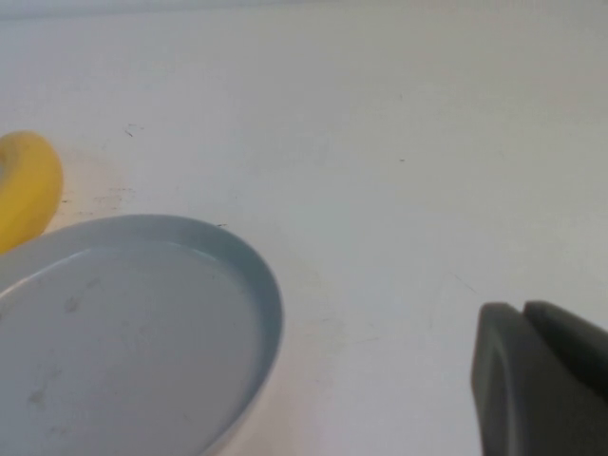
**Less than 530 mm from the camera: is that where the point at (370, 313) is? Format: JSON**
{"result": true}

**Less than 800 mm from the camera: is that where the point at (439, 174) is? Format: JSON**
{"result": true}

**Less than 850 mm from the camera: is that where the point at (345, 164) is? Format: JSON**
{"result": true}

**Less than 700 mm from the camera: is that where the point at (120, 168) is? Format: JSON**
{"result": true}

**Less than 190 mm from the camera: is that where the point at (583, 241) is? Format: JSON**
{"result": false}

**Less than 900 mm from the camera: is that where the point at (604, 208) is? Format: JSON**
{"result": true}

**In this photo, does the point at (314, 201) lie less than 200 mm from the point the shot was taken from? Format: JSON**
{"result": false}

